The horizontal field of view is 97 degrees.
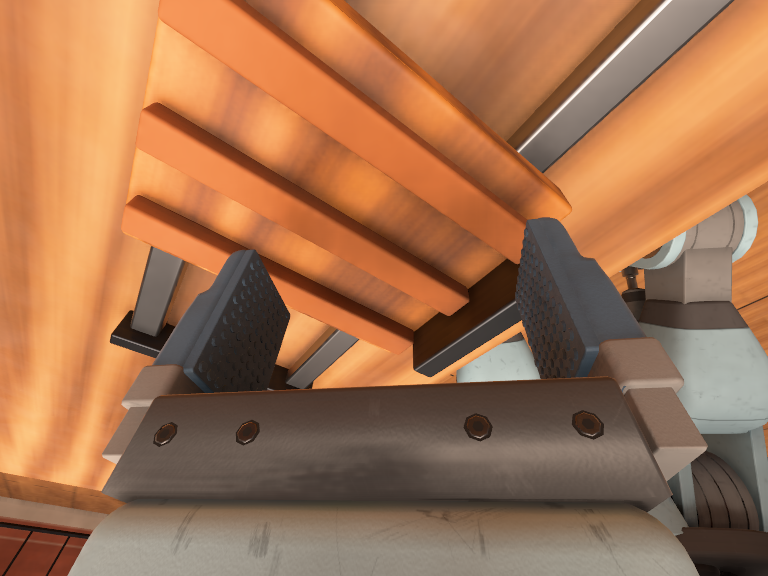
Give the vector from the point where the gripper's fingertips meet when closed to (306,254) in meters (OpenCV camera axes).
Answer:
(-0.045, -0.013, 0.055)

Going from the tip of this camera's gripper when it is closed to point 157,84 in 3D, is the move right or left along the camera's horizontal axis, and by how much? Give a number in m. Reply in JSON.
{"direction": "left", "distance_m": 0.090}

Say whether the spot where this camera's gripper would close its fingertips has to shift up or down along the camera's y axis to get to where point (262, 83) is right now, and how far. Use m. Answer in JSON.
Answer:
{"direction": "up", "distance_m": 0.066}

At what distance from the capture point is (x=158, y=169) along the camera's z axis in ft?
0.508

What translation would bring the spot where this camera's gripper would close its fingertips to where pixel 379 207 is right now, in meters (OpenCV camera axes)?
(-0.005, -0.033, 0.032)

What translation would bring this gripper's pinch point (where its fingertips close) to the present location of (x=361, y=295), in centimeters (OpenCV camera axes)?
(-1.6, 1.0, 7.5)

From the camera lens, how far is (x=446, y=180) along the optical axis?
0.458 feet

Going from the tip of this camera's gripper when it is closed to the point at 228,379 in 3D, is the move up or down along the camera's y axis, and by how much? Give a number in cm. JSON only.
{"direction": "down", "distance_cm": 3.3}

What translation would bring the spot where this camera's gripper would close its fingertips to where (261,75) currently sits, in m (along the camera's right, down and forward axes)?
(-0.045, -0.067, -0.015)

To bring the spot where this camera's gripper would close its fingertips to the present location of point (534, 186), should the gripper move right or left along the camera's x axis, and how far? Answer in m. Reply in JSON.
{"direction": "right", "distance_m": 0.065}

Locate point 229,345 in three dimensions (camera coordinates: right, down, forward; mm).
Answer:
(-47, 18, 104)

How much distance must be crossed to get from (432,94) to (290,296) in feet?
0.405

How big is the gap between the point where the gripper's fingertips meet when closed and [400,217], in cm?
4.7

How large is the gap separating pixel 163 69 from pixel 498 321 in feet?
0.582

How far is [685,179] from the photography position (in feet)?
0.671

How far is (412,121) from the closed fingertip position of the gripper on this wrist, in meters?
0.062

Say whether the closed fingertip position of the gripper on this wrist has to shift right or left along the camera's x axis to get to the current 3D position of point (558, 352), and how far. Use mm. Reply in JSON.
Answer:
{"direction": "right", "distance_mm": 44}

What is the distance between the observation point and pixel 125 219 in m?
0.161

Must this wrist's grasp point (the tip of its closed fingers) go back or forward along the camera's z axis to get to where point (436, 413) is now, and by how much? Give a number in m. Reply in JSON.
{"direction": "back", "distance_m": 0.069}

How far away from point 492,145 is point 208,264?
0.150 meters
